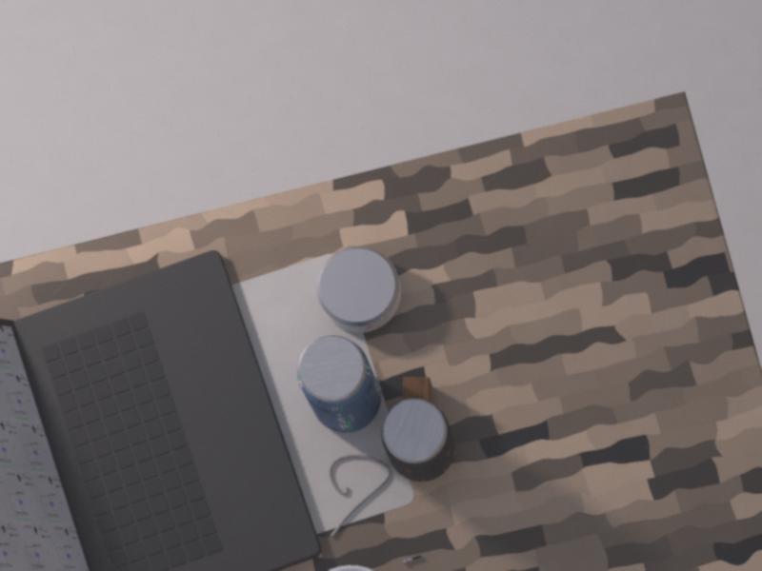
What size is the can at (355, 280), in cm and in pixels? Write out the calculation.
Physical span: about 8.9 cm
Opposite edges: (345, 248), (372, 329)
Span in the image = sqrt((372 - 345)^2 + (329 - 248)^2) = 85 px
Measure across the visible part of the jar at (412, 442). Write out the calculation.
Physical span: about 6.7 cm
Opposite edges: (387, 454), (448, 426)
Span in the image = sqrt((448 - 387)^2 + (454 - 426)^2) = 67 px
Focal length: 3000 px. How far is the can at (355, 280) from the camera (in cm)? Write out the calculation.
Depth = focal length * physical span / span in the image = 3000 * 8.9 / 85 = 314.1 cm
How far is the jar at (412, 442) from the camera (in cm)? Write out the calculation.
Depth = focal length * physical span / span in the image = 3000 * 6.7 / 67 = 300.0 cm
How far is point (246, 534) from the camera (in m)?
3.03
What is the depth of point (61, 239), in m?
4.04
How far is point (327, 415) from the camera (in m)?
2.98
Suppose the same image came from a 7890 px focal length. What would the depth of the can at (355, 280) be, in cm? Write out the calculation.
Depth = focal length * physical span / span in the image = 7890 * 8.9 / 85 = 826.1 cm
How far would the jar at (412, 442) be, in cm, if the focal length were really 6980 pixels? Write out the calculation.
Depth = focal length * physical span / span in the image = 6980 * 6.7 / 67 = 698.0 cm
